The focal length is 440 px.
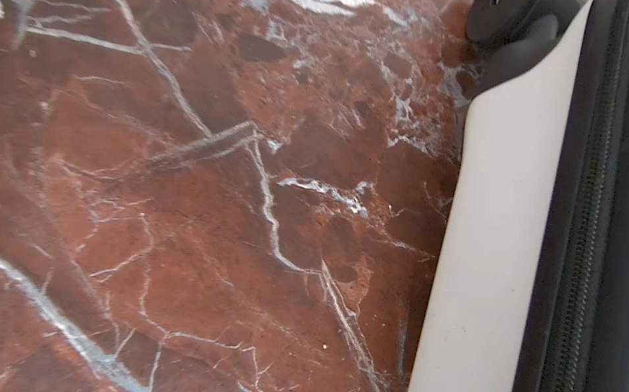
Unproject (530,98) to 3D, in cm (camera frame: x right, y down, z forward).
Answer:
(10.5, -4.4, 21.4)

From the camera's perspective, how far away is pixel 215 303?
220mm

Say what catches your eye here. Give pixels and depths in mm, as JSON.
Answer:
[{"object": "caster wheel", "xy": [505, 5], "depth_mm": 270}]

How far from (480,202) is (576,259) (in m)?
0.061

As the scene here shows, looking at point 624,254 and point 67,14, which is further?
point 67,14

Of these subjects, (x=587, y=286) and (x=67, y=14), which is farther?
(x=67, y=14)

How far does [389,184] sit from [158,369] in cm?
15.6

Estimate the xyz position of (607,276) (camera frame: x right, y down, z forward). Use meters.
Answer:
(0.103, 0.027, 0.154)

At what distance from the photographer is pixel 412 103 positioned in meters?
0.283

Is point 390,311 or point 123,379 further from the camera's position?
point 390,311

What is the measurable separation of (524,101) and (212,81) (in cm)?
15.9

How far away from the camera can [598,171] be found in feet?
0.547

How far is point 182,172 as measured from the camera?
0.734 ft

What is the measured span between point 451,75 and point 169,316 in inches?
8.85

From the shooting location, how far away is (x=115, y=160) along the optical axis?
213mm

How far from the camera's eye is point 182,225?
0.722ft

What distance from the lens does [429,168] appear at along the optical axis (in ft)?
0.921

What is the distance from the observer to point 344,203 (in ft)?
0.836
